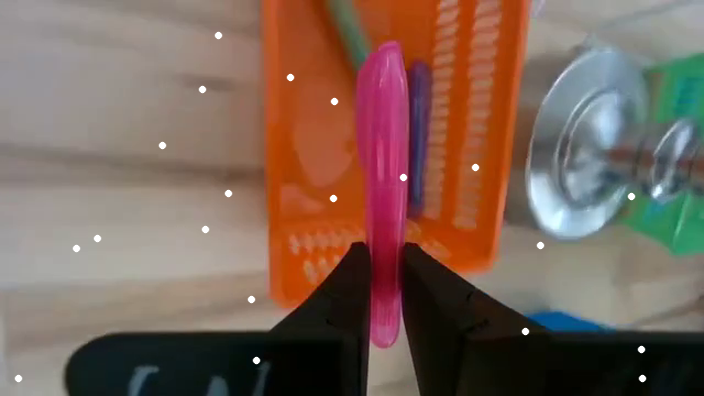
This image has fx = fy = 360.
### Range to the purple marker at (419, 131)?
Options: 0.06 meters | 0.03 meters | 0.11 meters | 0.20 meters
0.20 meters

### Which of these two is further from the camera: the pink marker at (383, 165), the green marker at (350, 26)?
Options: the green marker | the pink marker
the green marker

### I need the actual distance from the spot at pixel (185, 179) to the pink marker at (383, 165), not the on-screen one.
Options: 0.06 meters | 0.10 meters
0.10 meters

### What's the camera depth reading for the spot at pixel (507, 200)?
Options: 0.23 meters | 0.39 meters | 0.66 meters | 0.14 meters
0.23 meters

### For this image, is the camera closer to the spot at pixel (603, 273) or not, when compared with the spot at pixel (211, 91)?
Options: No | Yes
No

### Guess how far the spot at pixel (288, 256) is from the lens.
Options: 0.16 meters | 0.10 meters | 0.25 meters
0.16 meters

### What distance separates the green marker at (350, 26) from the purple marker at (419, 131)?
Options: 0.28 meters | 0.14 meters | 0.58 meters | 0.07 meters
0.07 meters

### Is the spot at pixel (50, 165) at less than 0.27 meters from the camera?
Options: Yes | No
Yes

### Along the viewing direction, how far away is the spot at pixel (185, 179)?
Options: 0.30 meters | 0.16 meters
0.16 meters

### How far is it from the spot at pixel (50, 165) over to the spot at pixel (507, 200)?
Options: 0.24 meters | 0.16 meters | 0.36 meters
0.24 meters

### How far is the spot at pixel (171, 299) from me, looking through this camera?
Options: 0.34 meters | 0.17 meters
0.17 meters

